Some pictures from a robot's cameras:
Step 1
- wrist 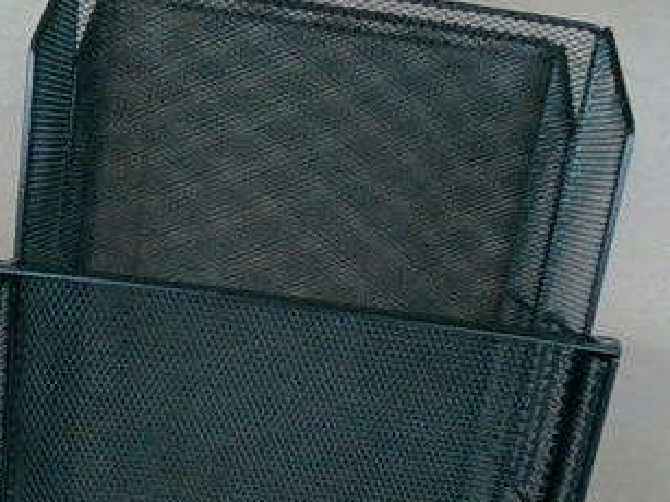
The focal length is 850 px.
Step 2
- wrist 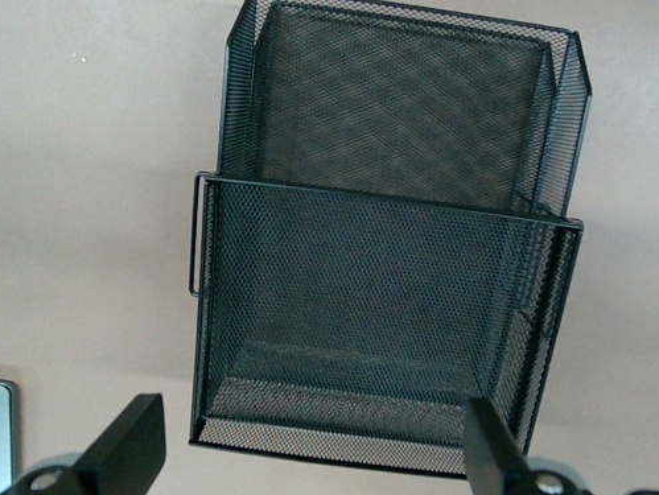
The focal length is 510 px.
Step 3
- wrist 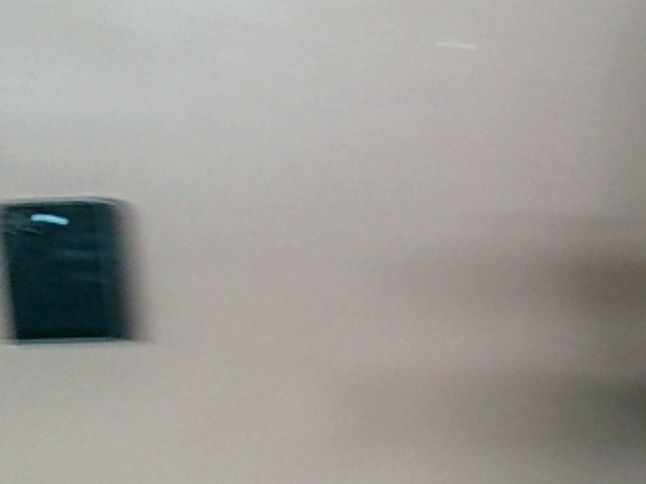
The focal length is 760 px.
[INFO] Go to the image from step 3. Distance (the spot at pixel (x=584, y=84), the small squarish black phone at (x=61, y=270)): 31.8 cm
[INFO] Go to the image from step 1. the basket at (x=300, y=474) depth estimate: 47.7 cm
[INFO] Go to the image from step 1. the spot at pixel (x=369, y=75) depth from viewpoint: 46.6 cm
